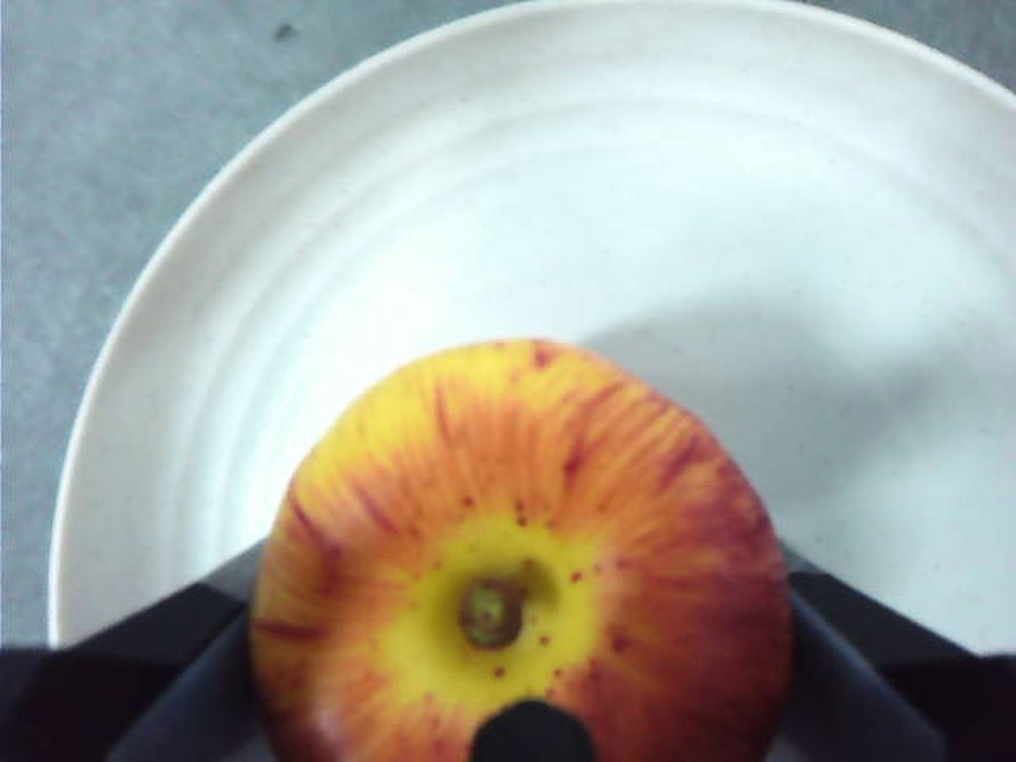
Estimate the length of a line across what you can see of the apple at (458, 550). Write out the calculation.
Real size ≈ 6.2 cm
Endpoints: (265, 550), (778, 550)
Apparent size = 778 - 265 = 513 px
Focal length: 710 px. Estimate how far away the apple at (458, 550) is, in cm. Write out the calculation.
Distance = focal length × real size / apparent size = 710 × 6.2 / 513 = 8.6 cm
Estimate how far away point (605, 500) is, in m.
0.081
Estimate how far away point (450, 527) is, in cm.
8.1
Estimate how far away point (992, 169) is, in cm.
12.7
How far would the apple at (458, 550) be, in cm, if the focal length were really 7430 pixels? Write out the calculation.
Distance = focal length × real size / apparent size = 7430 × 6.2 / 513 = 89.8 cm
